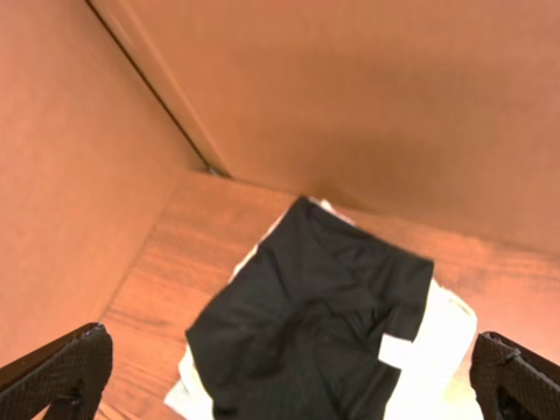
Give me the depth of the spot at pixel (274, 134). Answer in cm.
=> The camera is separated from the spot at pixel (274, 134) by 47.7 cm.
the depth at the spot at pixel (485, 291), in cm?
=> The depth of the spot at pixel (485, 291) is 49.1 cm.
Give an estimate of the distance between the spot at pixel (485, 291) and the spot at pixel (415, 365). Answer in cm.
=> The real-world distance between the spot at pixel (485, 291) and the spot at pixel (415, 365) is approximately 16.1 cm.
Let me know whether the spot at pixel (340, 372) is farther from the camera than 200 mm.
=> yes
